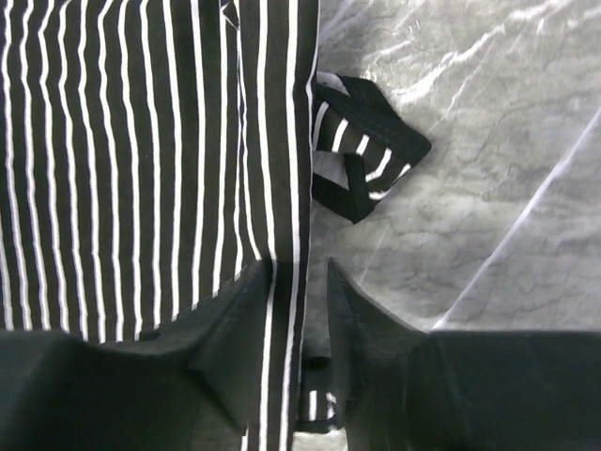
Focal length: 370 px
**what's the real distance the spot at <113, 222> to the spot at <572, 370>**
About 20.2 centimeters.

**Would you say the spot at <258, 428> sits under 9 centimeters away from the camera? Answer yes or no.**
No.

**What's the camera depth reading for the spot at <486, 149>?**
About 14.2 centimeters.

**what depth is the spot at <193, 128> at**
About 16.1 centimeters.

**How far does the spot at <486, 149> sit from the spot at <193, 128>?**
About 12.1 centimeters.

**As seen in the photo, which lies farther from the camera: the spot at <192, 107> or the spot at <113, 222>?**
The spot at <113, 222>.

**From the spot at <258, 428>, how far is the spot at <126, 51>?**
About 17.7 centimeters.

